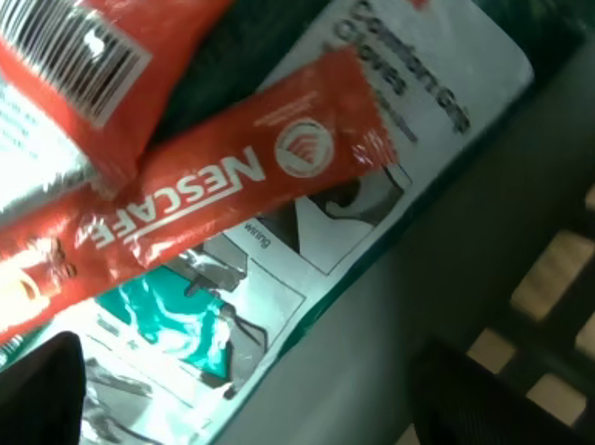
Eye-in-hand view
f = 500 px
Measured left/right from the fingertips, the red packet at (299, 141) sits 1.5 centimetres to the right.
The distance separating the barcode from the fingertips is 7.2 centimetres.
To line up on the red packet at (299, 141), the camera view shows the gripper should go up.
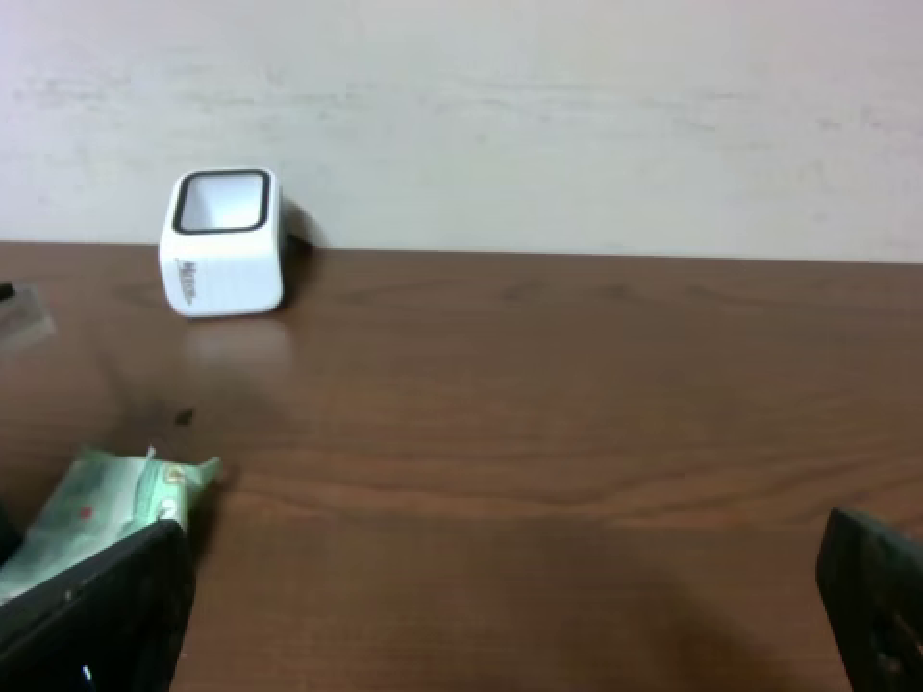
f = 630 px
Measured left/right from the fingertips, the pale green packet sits 18.1 centimetres to the left.
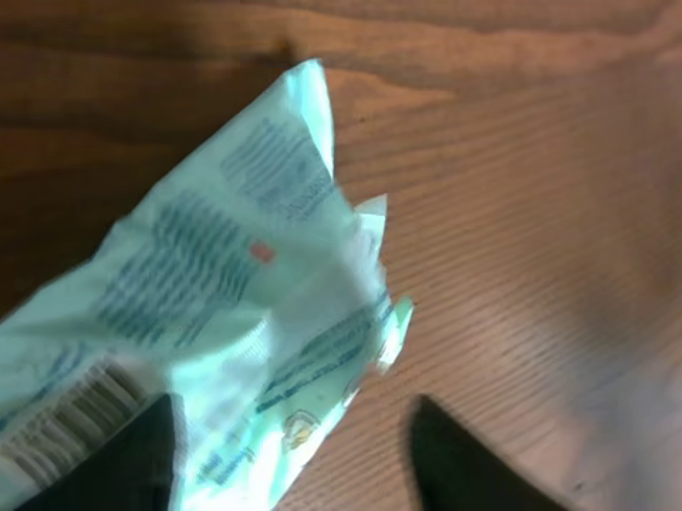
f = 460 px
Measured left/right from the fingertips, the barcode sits 4.0 centimetres to the left.
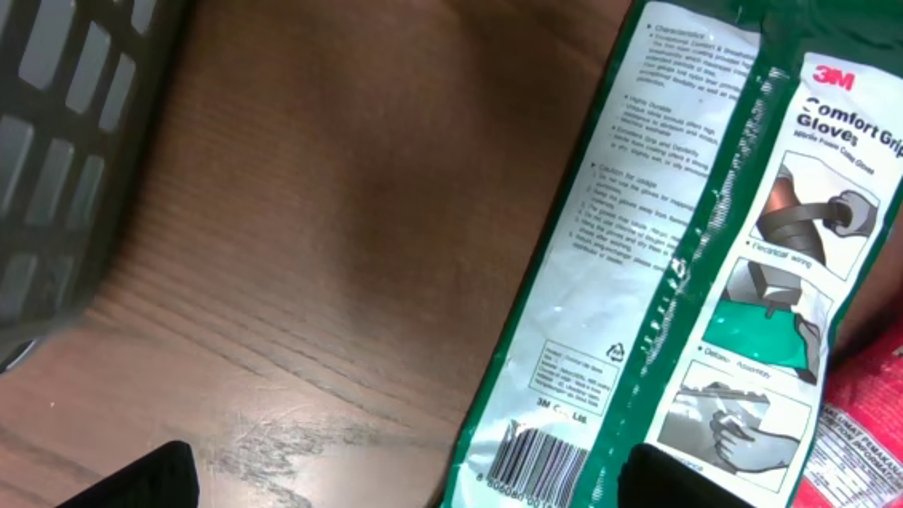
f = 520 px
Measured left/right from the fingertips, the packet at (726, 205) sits 13.4 centimetres to the right.
